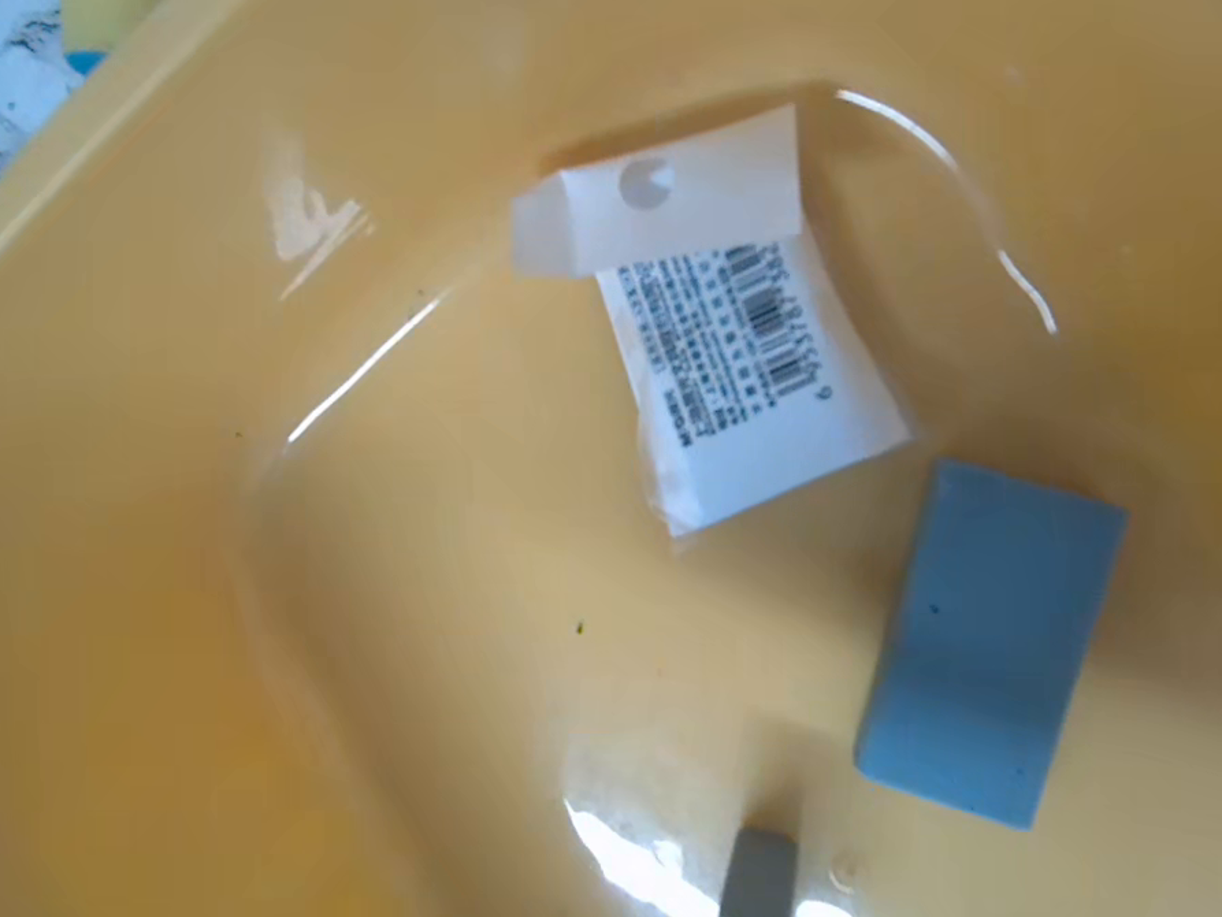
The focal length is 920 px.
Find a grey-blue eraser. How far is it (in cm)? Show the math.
Location: (990, 633)
Endpoints: (938, 803), (1034, 484)
Span in pixels = √((1034 - 938)² + (803 - 484)²) = 333 px
Real span ≈ 4.3 cm
Depth = focal length · real span / span in pixels = 920 · 4.3 / 333 = 11.9 cm
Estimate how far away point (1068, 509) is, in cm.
12.1
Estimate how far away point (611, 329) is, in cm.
14.3
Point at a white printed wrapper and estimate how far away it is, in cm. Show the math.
Location: (762, 393)
Endpoints: (697, 253), (791, 489)
Span in pixels = √((791 - 697)² + (489 - 253)²) = 254 px
Real span ≈ 3.4 cm
Depth = focal length · real span / span in pixels = 920 · 3.4 / 254 = 12.3 cm
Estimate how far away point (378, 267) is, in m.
0.14
